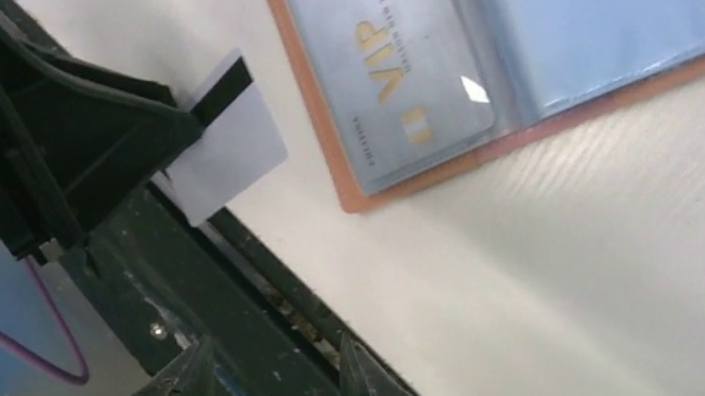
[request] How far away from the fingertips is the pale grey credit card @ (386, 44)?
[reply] 11 centimetres
